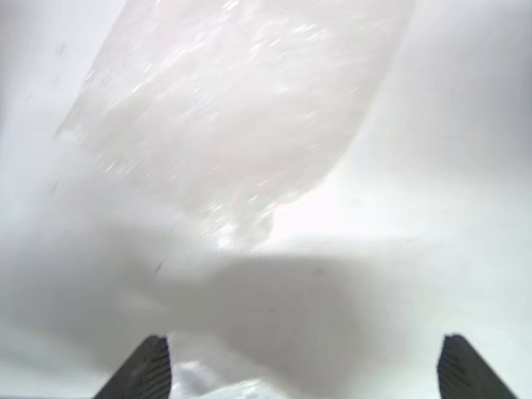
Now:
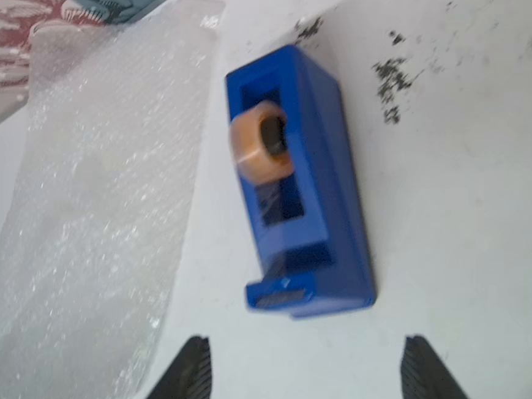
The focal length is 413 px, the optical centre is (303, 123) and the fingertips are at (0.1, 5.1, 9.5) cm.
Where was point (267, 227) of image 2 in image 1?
out of view
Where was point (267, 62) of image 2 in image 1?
out of view
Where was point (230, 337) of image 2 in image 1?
[451, 169]
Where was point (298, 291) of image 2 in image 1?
out of view
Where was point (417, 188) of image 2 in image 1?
out of view
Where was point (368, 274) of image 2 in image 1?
out of view
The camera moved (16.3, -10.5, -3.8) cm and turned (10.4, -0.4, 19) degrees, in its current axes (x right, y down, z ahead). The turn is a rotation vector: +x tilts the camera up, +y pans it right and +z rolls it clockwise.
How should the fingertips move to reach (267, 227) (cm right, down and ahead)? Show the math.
Match in image 1: out of view, so can't triangulate
Estimated depth ~ 24.9 cm
Right of the camera ~ -2.2 cm
Down from the camera ~ 5.8 cm
From the fingertips = (right, down, depth) - fingertips = (-2.2, 5.8, 24.9) - (0.1, 5.1, 9.5) = (-2.3, 0.7, 15.4) cm
Is that point where the fingertips would close? no
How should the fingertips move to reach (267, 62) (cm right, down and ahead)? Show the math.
Match in image 1: out of view, so can't triangulate
Estimated depth ~ 26.8 cm
Right of the camera ~ -2.4 cm
Down from the camera ~ -3.7 cm
From the fingertips = (right, down, depth) - fingertips = (-2.4, -3.7, 26.8) - (0.1, 5.1, 9.5) = (-2.5, -8.8, 17.3) cm
Is that point where the fingertips would close? no
